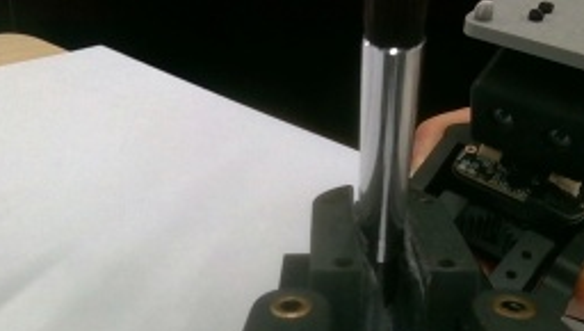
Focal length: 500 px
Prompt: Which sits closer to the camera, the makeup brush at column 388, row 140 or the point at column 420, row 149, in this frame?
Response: makeup brush at column 388, row 140

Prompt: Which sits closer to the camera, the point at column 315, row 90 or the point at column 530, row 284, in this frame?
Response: point at column 530, row 284

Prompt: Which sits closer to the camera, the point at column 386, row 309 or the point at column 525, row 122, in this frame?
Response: point at column 386, row 309

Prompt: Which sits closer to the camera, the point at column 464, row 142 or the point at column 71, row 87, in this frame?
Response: point at column 464, row 142

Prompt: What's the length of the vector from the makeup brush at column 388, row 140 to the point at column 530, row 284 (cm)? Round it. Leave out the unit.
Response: 9

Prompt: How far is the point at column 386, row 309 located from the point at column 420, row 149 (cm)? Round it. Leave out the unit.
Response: 11

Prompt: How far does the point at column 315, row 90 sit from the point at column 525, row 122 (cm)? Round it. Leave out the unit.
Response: 94

